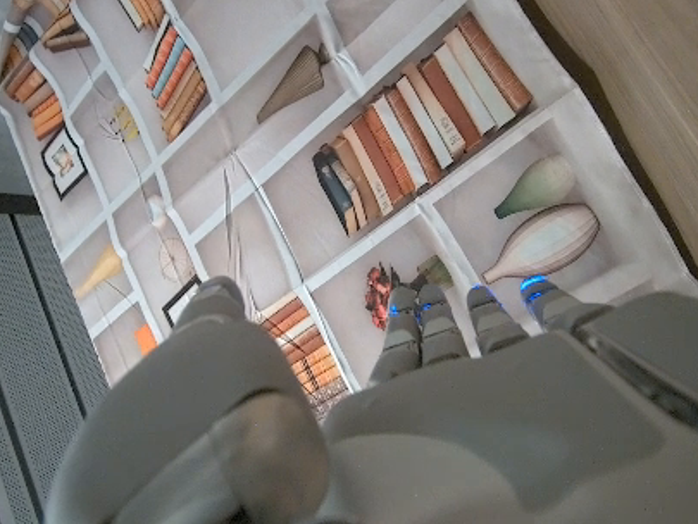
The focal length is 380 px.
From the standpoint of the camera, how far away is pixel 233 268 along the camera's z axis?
587 millimetres

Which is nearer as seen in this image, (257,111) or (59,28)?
(257,111)

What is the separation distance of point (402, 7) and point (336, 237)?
272 mm

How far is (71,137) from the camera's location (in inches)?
28.34

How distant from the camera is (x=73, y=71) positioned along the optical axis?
0.70 meters

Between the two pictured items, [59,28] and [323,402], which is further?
[59,28]

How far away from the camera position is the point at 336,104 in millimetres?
514

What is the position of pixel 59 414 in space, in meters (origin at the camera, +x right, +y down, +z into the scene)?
(-0.901, 0.436, 1.168)

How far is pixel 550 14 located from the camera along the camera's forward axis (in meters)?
0.40

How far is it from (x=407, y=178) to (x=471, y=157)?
0.08 m

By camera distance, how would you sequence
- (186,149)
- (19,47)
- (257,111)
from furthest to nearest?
(19,47) → (186,149) → (257,111)

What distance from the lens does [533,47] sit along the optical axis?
16.36 inches

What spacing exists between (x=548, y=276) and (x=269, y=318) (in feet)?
1.20

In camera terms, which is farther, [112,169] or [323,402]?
[112,169]

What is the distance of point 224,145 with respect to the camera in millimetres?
590

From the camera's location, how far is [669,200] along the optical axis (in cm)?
37.0

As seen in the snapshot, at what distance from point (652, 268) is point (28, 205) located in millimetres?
1861

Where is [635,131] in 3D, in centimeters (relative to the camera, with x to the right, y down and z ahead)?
(26.9, -11.3, 36.5)

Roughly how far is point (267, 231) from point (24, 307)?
1.19 m

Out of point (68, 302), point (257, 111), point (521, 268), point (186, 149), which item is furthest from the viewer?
point (68, 302)

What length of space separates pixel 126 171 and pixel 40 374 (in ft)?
2.95

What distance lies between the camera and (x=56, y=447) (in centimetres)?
112.3

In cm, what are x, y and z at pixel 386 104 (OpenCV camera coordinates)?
(4.8, -18.5, 48.9)
